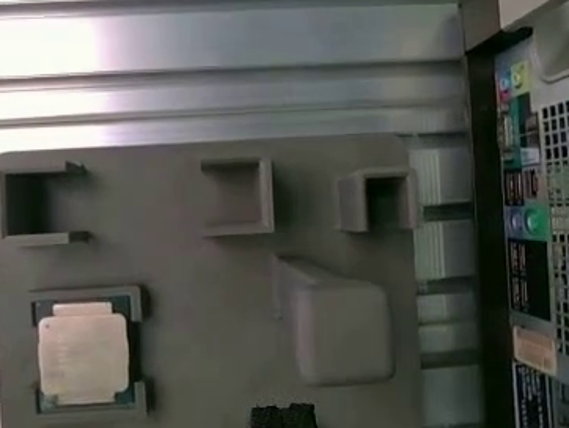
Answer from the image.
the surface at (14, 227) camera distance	28.1 cm
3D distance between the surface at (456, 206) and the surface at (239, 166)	12.4 cm
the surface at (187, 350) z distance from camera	32.1 cm
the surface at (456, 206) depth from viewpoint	34.6 cm
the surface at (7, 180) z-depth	27.6 cm
